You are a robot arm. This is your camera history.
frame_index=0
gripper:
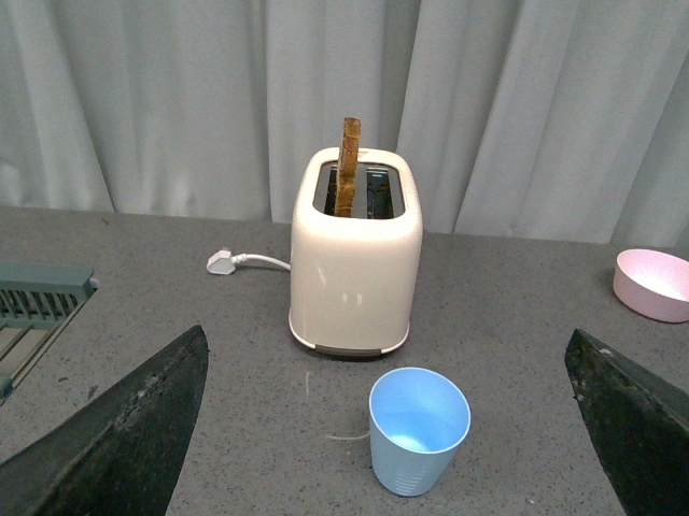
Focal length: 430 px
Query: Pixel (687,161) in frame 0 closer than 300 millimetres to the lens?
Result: No.
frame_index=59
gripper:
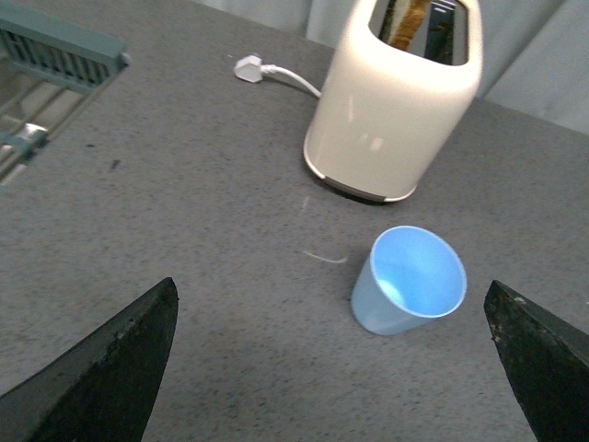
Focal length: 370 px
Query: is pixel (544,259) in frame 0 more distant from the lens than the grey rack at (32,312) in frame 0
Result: Yes.
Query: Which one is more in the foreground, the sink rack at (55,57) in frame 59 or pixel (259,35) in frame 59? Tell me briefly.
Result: The sink rack at (55,57) in frame 59 is closer.
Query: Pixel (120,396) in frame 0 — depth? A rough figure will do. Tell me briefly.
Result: Somewhere near 74 millimetres.
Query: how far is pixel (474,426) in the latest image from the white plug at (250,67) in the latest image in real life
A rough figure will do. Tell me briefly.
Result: Just about 469 millimetres.
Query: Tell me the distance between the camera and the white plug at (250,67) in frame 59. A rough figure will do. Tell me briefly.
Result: It's about 488 millimetres away.
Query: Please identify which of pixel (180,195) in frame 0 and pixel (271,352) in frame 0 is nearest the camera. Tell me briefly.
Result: Closer: pixel (271,352) in frame 0
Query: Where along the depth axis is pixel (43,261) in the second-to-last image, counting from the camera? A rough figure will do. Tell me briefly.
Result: Somewhere near 599 millimetres.
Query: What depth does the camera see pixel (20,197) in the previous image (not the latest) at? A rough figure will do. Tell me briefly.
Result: It's roughly 723 millimetres from the lens.
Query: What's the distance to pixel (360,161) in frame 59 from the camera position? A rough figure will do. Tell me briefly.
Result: Approximately 365 millimetres.
